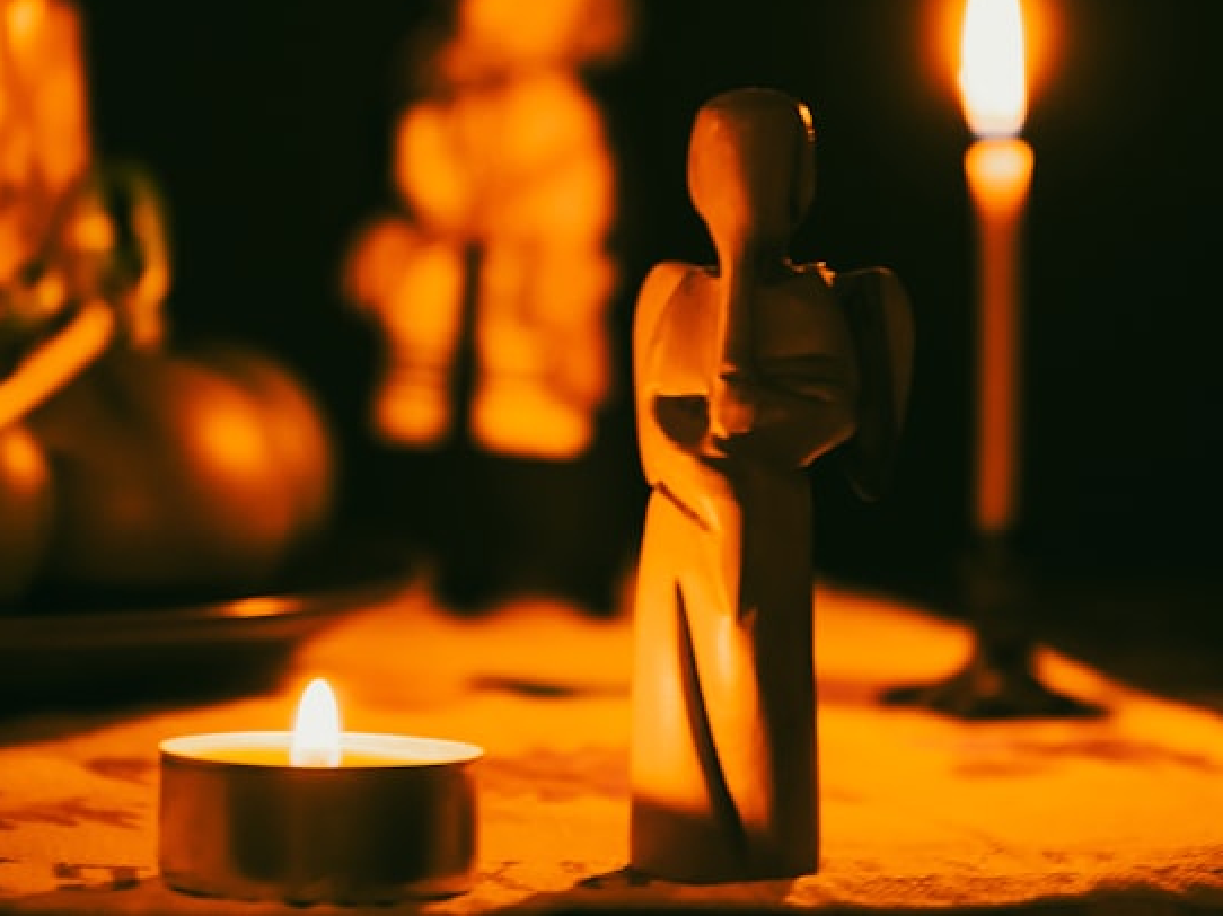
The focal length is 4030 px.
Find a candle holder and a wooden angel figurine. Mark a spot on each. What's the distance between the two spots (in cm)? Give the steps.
Candle holder: pixel (996, 650), depth: about 63.7 cm
Wooden angel figurine: pixel (745, 495), depth: about 46.9 cm
Difference across the image: about 6.4 cm
Depth difference = 63.7 - 46.9 = 16.8 cm
Straight-line distance = sqrt(difference across the image^2 + depth difference^2) = sqrt(6.4^2 + 16.8^2) = 18.0 cm
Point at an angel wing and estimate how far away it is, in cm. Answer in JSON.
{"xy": [876, 371], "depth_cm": 47.9}
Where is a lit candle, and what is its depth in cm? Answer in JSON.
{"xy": [996, 226], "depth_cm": 67.5}
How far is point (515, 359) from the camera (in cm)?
75.3
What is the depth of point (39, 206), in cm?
60.8
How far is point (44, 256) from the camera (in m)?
0.611
